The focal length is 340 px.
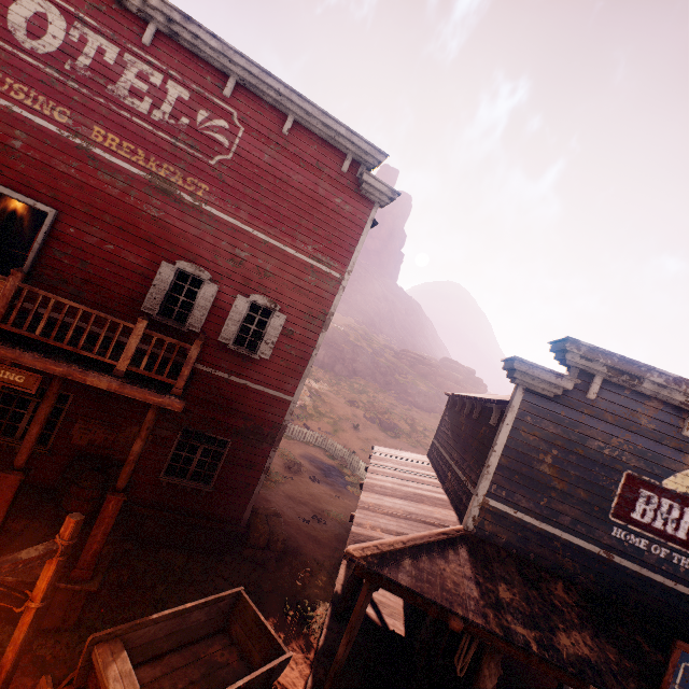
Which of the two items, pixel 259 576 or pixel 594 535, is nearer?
pixel 594 535

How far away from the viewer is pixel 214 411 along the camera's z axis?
9648 millimetres

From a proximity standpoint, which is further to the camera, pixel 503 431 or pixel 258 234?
pixel 258 234

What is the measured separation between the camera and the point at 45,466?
27.6 feet

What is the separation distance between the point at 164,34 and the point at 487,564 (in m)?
14.0

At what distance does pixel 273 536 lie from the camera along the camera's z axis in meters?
10.5

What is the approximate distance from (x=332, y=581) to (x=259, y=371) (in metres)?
7.08

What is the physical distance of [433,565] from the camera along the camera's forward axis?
6.06m

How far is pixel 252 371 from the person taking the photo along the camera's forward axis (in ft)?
32.6

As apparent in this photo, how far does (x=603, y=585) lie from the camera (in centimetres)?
699

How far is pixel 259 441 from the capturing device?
10172mm

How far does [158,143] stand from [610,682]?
1364 cm

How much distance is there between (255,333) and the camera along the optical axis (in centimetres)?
1372

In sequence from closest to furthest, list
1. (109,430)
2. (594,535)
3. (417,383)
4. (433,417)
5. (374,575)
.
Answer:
(374,575) < (594,535) < (109,430) < (433,417) < (417,383)

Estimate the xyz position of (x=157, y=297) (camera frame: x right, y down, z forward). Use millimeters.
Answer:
(-4812, -1206, 8875)

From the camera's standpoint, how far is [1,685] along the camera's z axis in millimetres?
4316

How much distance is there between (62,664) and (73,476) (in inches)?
140

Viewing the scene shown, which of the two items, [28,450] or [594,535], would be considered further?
[594,535]

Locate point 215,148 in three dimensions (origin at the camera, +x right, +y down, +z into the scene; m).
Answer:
(-3.40, -5.19, 9.10)

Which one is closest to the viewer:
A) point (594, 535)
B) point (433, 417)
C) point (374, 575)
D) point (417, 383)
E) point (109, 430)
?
point (374, 575)

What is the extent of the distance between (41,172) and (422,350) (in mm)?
70476

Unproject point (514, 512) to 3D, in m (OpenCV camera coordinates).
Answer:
(3.62, 3.60, 7.36)

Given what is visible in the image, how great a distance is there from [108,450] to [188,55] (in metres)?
10.3
